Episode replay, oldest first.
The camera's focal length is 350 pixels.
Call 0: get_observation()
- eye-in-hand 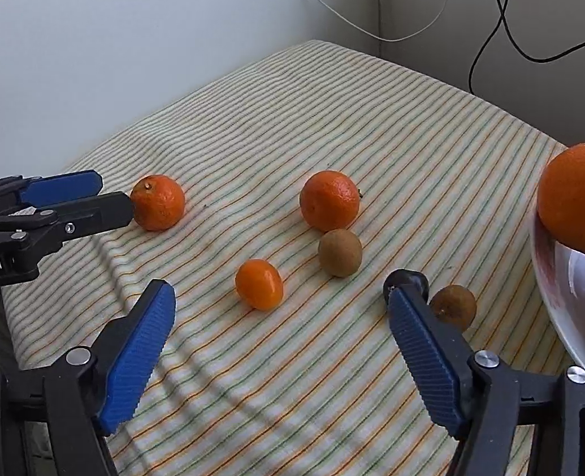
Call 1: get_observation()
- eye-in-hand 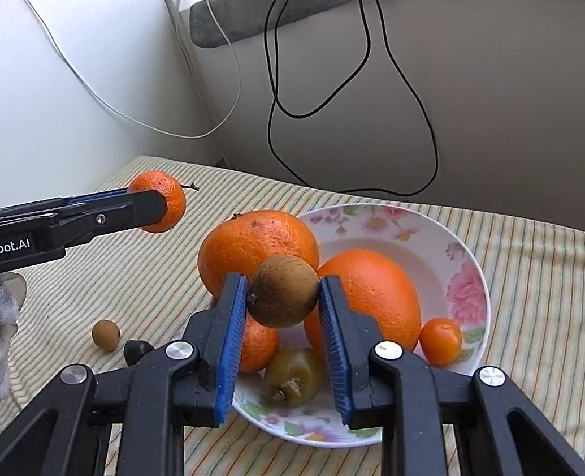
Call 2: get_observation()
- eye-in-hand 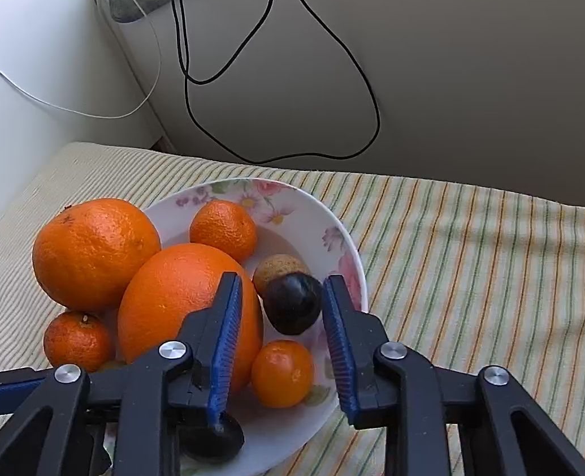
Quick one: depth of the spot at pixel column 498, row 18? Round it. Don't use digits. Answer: twenty-three centimetres
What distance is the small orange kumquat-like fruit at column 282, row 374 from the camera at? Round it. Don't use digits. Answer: twelve centimetres
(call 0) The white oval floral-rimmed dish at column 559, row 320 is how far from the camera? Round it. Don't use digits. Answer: thirteen centimetres
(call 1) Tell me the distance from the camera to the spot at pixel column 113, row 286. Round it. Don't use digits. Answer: thirty-one centimetres
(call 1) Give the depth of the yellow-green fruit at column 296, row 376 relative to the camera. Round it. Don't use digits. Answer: seventeen centimetres
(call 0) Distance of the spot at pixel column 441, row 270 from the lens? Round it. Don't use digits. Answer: nineteen centimetres
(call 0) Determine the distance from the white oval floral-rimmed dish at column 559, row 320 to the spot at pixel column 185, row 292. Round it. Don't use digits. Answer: twenty centimetres
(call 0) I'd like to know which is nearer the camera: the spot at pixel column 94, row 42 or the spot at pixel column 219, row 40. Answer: the spot at pixel column 94, row 42
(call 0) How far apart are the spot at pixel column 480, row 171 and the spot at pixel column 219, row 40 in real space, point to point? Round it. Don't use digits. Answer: thirty-one centimetres
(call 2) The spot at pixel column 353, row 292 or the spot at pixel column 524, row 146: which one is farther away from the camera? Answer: the spot at pixel column 524, row 146
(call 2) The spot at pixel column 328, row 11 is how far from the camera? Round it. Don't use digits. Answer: thirty-one centimetres
